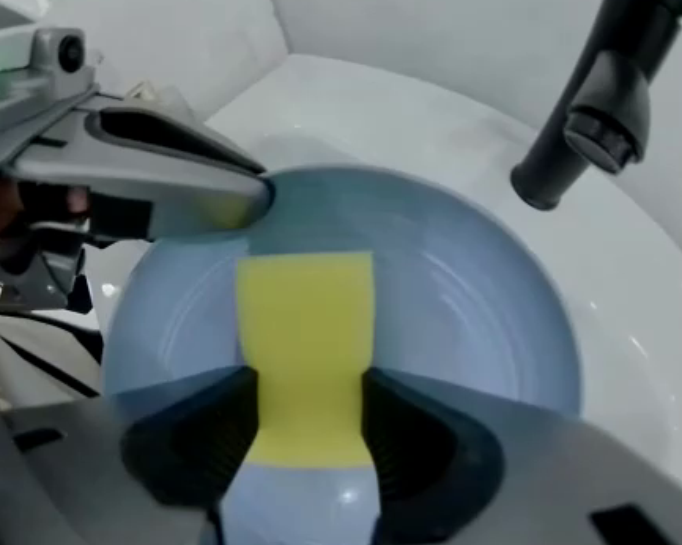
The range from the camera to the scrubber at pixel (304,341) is 98mm.
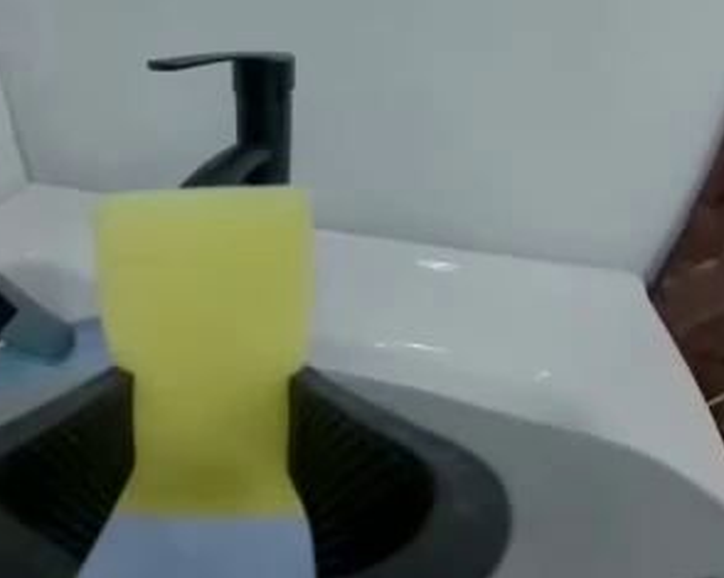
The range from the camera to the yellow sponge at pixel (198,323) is 101mm.
